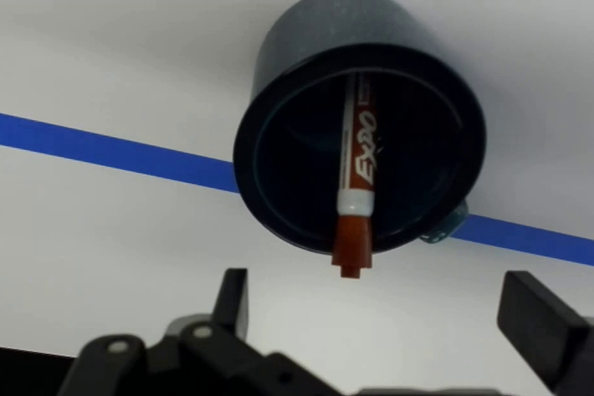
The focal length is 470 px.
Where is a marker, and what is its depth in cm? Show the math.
Pixel: (360, 136)
Opposite edges: (340, 174), (374, 176)
Size in the image = sqrt((374 - 340)^2 + (176 - 174)^2) = 34 px
Actual size ≈ 1.5 cm
Depth = focal length * actual size / size in the image = 470 * 1.5 / 34 = 20.7 cm
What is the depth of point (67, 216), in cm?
33.8
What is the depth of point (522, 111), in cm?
27.6
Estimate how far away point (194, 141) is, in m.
0.295
